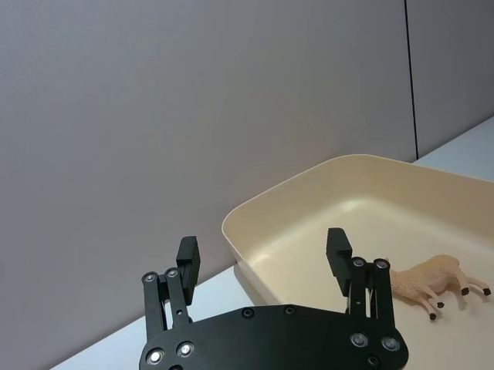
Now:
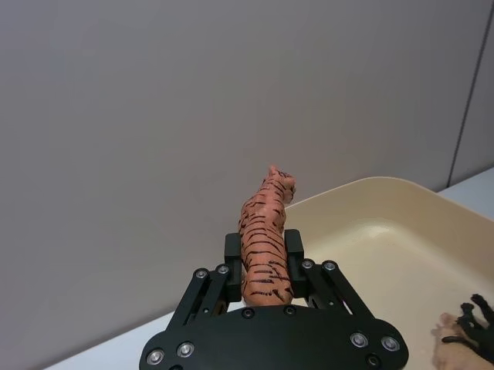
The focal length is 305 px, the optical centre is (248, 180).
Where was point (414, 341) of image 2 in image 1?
hidden
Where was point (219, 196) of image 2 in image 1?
[201, 189]
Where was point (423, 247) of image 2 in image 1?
[392, 208]
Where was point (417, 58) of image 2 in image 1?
[347, 52]
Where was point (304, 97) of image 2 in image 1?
[254, 99]
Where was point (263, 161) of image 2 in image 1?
[232, 155]
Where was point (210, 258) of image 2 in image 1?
[204, 245]
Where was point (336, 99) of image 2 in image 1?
[283, 96]
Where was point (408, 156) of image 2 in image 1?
[368, 135]
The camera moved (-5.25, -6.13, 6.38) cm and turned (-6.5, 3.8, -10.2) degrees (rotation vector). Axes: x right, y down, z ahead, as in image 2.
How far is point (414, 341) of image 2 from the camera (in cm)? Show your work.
Same point in image 1: hidden, so can't triangulate
Depth ≈ 29.3 cm
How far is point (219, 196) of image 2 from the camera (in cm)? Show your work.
Same point in image 1: (201, 189)
Lens distortion: small
With the camera's turn undone = (201, 189) rotated by (6.5, -3.8, 10.2) degrees = (182, 144)
Parallax in y = 144 − 196 = -52 px
Pixels from centre = 144 − 180 = -36 px
Depth = (focal length × move down − pixels from centre × move ahead) / parallax = (305 × (-6.13) − (-36) × 6.38) / (-52) = (-1869.65 − (-229.68)) / (-52) = -1639.97 / (-52) = 31.5 cm
